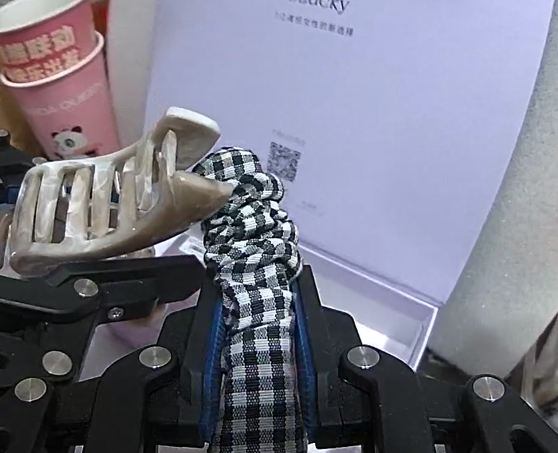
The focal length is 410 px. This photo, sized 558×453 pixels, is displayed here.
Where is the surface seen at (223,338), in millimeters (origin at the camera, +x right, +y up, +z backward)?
(-13, -28, -99)

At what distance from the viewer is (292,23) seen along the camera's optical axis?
0.644 feet

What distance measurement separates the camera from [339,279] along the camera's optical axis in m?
0.245

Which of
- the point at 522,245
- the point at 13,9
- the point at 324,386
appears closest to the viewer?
the point at 324,386

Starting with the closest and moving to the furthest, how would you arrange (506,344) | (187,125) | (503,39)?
1. (187,125)
2. (503,39)
3. (506,344)

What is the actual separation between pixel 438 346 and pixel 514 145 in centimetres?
13.8

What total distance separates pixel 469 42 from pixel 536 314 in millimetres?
141

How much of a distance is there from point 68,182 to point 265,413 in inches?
3.70

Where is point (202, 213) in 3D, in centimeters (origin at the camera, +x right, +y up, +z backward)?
(-1.9, 0.3, -10.5)

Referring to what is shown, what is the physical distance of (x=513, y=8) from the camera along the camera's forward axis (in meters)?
0.142

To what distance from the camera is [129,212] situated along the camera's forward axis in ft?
0.360

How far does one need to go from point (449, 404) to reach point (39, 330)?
96 mm

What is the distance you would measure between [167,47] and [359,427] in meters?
0.245

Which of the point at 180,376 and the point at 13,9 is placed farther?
the point at 13,9

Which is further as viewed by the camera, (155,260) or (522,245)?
(522,245)

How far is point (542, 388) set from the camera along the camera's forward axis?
18.1 cm

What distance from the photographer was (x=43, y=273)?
0.113m

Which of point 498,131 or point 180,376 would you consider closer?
point 180,376

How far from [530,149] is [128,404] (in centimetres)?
18.4

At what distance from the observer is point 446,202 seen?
0.192 metres

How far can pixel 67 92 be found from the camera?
0.258 m

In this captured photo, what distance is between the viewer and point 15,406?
61mm

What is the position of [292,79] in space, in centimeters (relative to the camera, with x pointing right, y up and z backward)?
(0.8, 7.7, -20.8)
